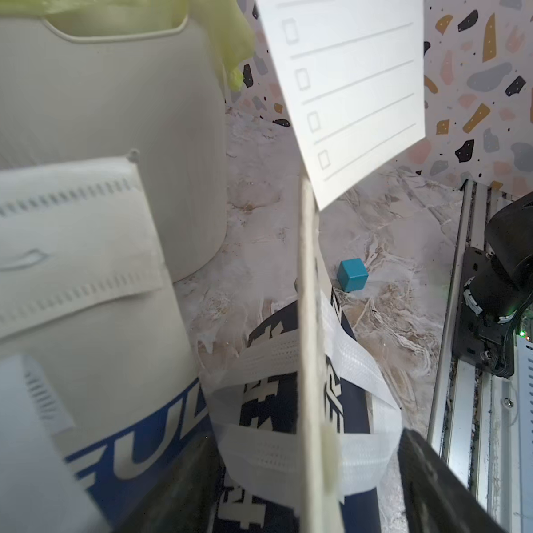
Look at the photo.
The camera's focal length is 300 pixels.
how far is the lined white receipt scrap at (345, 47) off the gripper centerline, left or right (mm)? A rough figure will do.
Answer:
right: 12
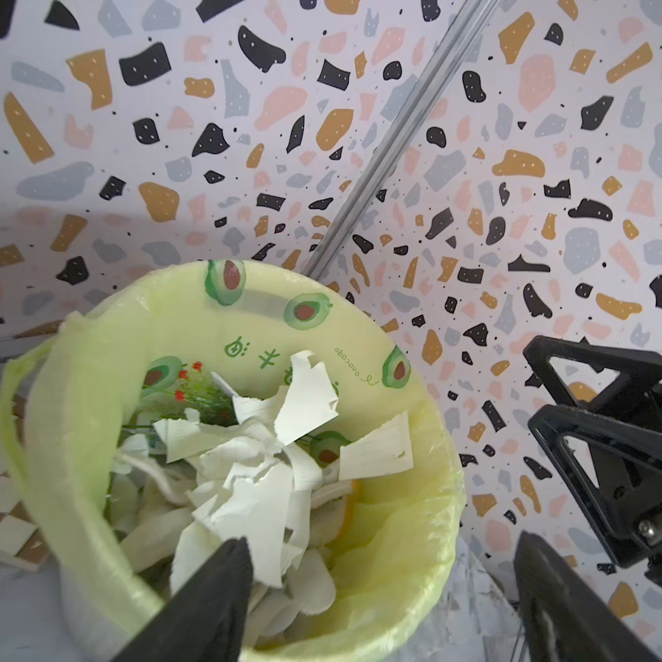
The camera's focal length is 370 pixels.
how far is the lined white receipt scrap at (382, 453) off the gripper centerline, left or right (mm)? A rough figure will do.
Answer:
left: 2
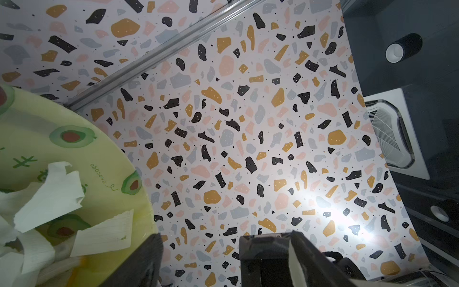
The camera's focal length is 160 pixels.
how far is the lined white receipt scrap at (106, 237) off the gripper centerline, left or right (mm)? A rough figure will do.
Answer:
left: 173
